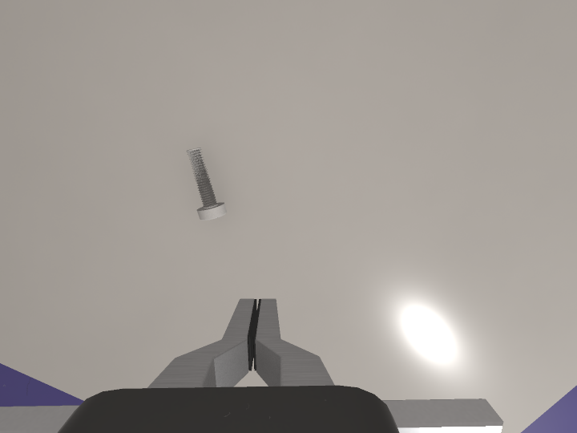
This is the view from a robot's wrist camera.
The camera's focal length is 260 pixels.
The picture puts the bolt located at x=205, y=188 at a depth of 0.140 m.
The distance between the lens and the spot at pixel x=297, y=208 is 0.156 m.
The depth of the spot at pixel x=75, y=143 is 0.141 m.
The real-world distance between the spot at pixel x=72, y=114 and the bolt located at x=205, y=188 is approximately 0.078 m.
